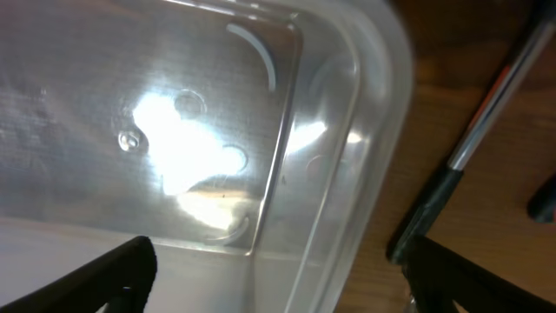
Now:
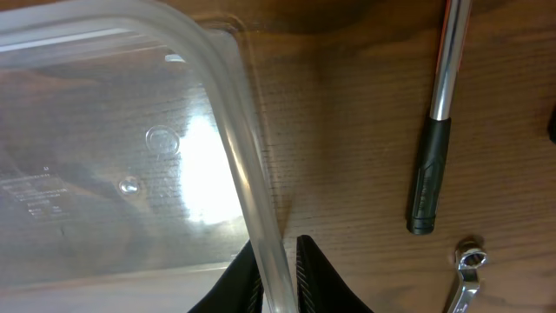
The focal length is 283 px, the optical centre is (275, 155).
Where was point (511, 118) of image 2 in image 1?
[504, 186]
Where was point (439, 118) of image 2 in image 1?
[455, 167]
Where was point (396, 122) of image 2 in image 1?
[416, 159]
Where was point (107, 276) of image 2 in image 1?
[65, 227]
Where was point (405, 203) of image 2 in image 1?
[392, 233]
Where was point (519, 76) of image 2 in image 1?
[526, 153]
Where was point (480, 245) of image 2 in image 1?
hidden
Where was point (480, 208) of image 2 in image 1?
hidden
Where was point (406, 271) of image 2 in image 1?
[366, 293]
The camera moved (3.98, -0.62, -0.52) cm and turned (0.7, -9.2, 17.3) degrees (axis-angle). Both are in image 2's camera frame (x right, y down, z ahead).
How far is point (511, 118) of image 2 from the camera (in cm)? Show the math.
In image 1: (504, 186)
Lens distortion: small
With the camera's turn undone = (504, 186) rotated by (-0.7, 9.2, -17.3) degrees = (590, 106)
Shift in x = 590 - 511 = 79 px
Pixels from centre = 590 - 275 = 315 px
Depth = (focal length · move right - pixels from centre · move ahead) / shift = (283 · 3.98 - 315 · (-0.52)) / 79 = (1126.34 - (-163.8)) / 79 = 1290.14 / 79 = 16.3 cm
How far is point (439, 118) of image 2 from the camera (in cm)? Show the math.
In image 1: (455, 167)
Lens distortion: small
With the camera's turn undone = (455, 167) rotated by (-0.7, 9.2, -17.3) degrees = (521, 104)
Shift in x = 521 - 439 = 82 px
Pixels from centre = 521 - 275 = 246 px
Depth = (focal length · move right - pixels from centre · move ahead) / shift = (283 · 3.98 - 246 · (-0.52)) / 82 = (1126.34 - (-127.92)) / 82 = 1254.26 / 82 = 15.3 cm
